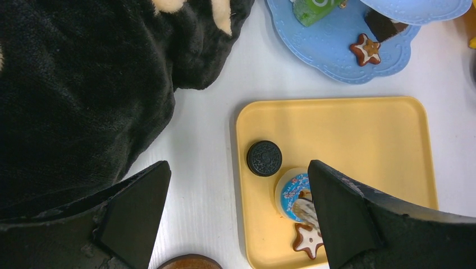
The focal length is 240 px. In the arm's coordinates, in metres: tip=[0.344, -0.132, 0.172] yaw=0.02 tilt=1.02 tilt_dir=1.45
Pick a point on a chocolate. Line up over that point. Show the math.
Chocolate: at (385, 27)
Spot straight below the gripper: (212, 165)
Gap right in the picture: about 0.253 m
Gap up in the picture: about 0.199 m
Picture right, in the arm's axes = (cos(yaw), sin(yaw)) = (cos(0.02), sin(0.02)) = (1.000, 0.020)
Picture up, in the arm's axes = (-sin(yaw), cos(yaw)) = (-0.020, 1.000)
Move = gap right * picture right + gap up * picture up = 0.253 * (1.000, 0.020) + 0.199 * (-0.020, 1.000) = (0.249, 0.204) m
Goal = tip + move = (0.344, -0.132) + (0.249, 0.204) = (0.593, 0.072) m
Length of the move = sqrt(0.249^2 + 0.204^2) = 0.322 m
Lined up to begin with (within 0.02 m)? 0.322 >= 0.02, so no
